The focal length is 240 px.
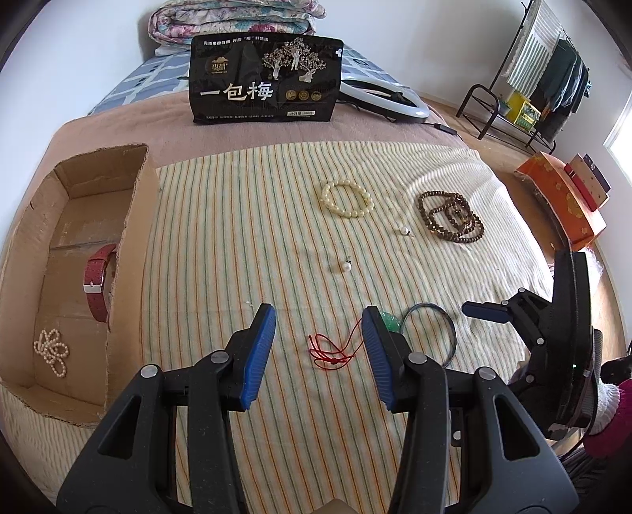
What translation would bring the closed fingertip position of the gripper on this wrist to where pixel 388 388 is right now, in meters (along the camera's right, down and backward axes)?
(0.024, 0.010, 0.063)

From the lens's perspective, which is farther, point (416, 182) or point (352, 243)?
point (416, 182)

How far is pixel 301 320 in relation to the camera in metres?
0.195

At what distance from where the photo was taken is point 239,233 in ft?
0.748

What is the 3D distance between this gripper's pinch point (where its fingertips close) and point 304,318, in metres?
0.071

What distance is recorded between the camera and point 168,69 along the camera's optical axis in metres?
0.517

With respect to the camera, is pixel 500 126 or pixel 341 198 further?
pixel 500 126

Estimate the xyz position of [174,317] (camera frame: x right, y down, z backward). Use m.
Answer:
(-0.120, 0.057, -0.174)

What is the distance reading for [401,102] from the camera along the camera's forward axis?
48.0 cm

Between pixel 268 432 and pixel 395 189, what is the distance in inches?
11.95

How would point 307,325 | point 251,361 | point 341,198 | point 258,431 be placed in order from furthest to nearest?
point 341,198 → point 307,325 → point 258,431 → point 251,361

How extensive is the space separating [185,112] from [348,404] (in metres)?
0.483

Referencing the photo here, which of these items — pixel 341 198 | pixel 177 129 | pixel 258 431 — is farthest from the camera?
pixel 177 129

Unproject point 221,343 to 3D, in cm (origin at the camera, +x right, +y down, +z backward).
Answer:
(-7.6, 7.5, -17.2)

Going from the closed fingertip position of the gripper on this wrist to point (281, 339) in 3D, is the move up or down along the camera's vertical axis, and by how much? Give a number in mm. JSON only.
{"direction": "down", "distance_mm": 37}

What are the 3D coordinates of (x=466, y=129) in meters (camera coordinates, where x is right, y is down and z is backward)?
(1.140, -0.908, -1.434)

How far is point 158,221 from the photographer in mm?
217

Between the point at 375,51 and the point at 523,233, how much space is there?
5.303ft

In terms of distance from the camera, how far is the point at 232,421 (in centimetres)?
14.2

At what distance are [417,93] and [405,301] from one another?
2.034 m

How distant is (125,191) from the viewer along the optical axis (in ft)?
0.723

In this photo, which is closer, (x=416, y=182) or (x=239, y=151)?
(x=239, y=151)

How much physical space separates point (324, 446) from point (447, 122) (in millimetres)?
1891

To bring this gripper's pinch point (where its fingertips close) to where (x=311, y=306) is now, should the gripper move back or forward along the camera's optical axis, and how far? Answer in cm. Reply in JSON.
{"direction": "forward", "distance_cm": 7.3}

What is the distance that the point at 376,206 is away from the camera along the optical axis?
283 mm

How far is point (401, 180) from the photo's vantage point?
318mm

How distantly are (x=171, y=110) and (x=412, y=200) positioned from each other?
0.445 meters
